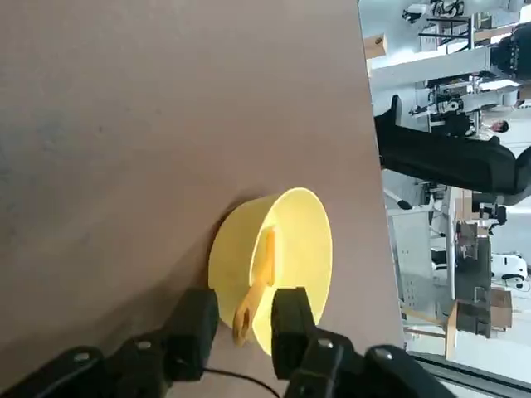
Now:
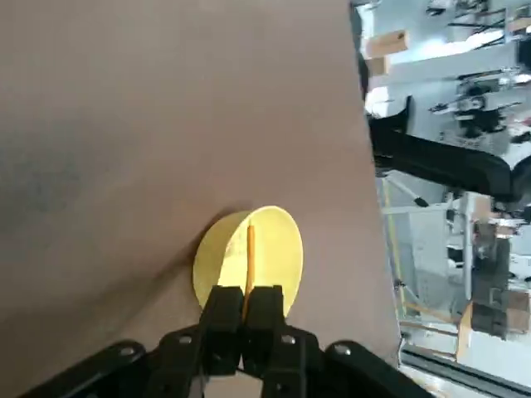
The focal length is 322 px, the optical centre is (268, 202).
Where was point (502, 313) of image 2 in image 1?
[486, 311]
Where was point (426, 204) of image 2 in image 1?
[410, 206]
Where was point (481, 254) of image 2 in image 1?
[464, 254]
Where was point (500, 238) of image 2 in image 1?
[480, 237]
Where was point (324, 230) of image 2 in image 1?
[339, 225]
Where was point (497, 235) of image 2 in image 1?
[477, 234]
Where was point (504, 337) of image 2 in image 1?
[488, 335]
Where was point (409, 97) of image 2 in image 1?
[395, 96]
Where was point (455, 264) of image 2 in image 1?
[436, 266]
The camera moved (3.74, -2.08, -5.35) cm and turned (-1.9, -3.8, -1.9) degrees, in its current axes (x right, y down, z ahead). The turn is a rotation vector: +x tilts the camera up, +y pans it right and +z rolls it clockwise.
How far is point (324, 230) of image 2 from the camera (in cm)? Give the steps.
Match in image 1: (339, 225)
Lens distortion: small
Corrected for the turn = (339, 225) rotated by (1.9, 3.8, 1.9) degrees = (361, 217)
Parallax in x = 361 - 324 = 37 px
Pixels from centre = 361 - 268 = 93 px
Depth = (focal length * move right - pixels from centre * move ahead) / parallax = (322 * 3.74 - 93 * (-5.35)) / 37 = (1204.28 - (-497.55)) / 37 = 1701.83 / 37 = 46.0 cm
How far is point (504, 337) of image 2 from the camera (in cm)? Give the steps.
Match in image 1: (488, 335)
Lens distortion: small
Corrected for the turn = (488, 335) rotated by (1.9, 3.8, 1.9) degrees = (513, 337)
Parallax in x = 513 - 504 = 9 px, too small to triangulate
Depth ≈ 257.6 cm
